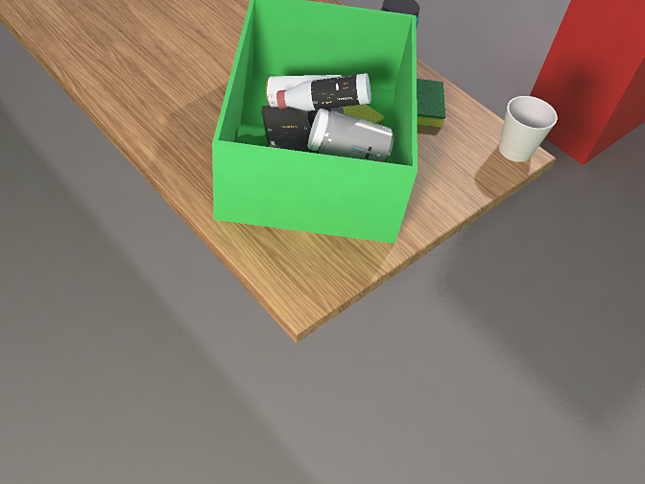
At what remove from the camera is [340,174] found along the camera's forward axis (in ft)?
3.361

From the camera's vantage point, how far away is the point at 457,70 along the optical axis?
254.5 cm

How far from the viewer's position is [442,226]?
117.3 cm

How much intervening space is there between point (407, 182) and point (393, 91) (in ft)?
1.353

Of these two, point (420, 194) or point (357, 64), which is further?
point (357, 64)

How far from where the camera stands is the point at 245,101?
4.287 feet

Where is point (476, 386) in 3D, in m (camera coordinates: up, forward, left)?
(-0.360, 1.730, -0.384)

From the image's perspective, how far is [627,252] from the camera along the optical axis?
2.071 m

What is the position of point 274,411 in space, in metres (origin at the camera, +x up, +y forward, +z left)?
(-0.399, 1.628, 0.114)

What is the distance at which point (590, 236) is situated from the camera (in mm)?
2094

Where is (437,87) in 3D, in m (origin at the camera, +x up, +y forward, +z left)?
(0.303, 1.365, -0.226)

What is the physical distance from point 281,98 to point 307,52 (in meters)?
0.246

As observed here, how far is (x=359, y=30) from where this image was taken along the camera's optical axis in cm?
128.4

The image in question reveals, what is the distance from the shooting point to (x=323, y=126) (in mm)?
1087

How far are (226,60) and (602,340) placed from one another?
4.014 ft

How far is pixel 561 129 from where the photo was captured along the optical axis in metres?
2.283

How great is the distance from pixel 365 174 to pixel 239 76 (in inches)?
11.98

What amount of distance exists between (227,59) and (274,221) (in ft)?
1.477

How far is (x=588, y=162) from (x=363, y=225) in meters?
1.465
